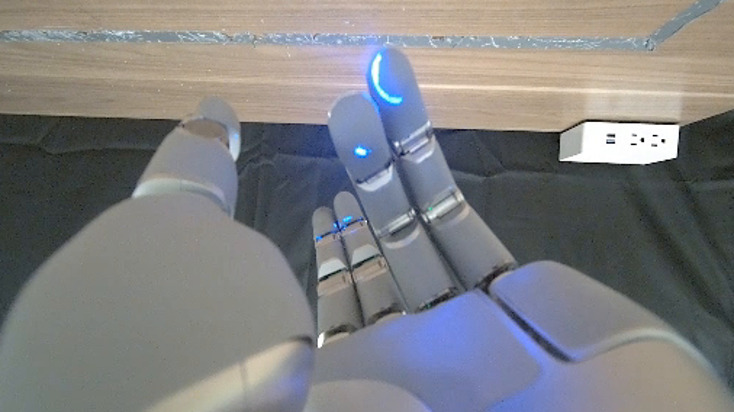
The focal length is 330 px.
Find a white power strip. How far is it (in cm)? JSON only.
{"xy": [599, 141], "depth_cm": 47.6}
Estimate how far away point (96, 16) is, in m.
0.28
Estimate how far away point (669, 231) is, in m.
0.51
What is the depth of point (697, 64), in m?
0.31
